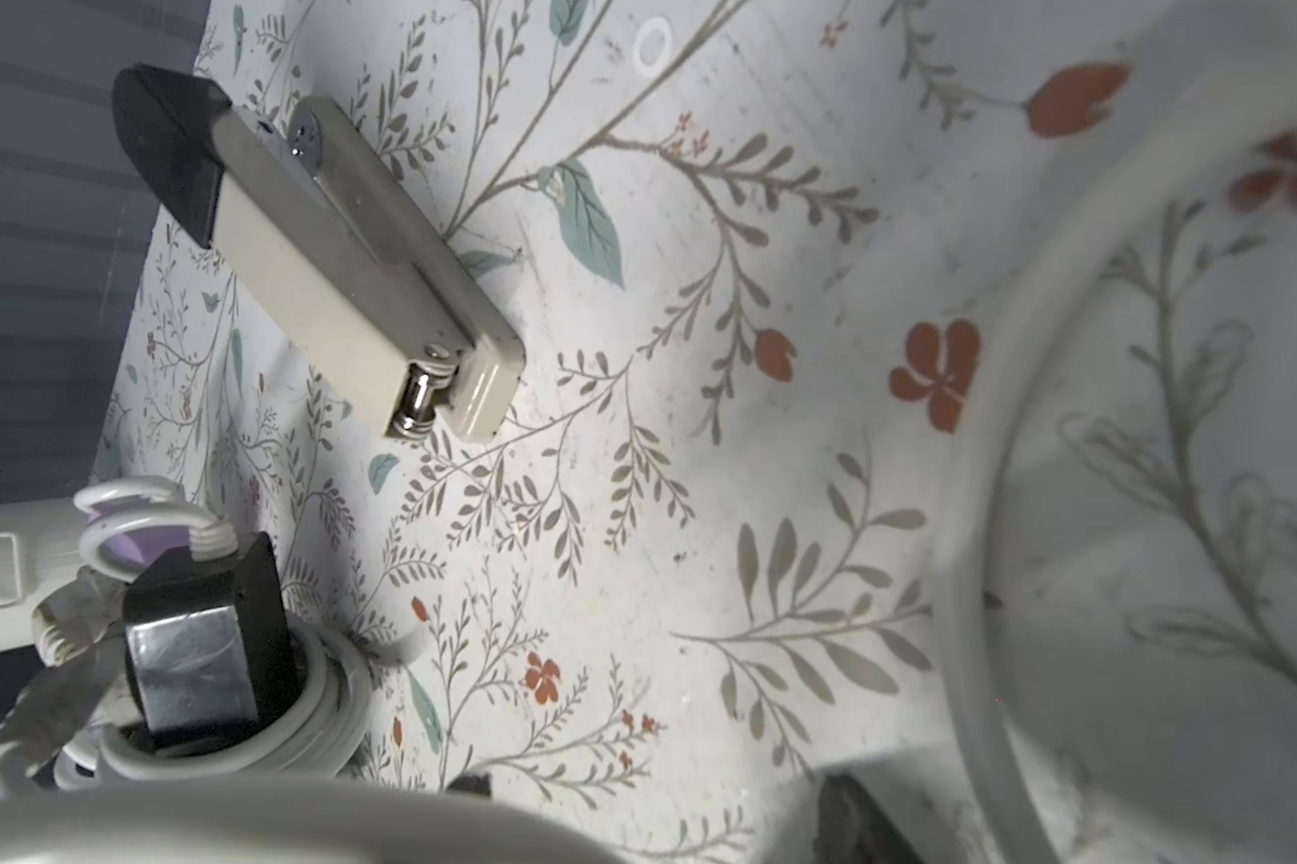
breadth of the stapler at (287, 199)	5.6 centimeters.
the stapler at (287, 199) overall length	13.9 centimeters.
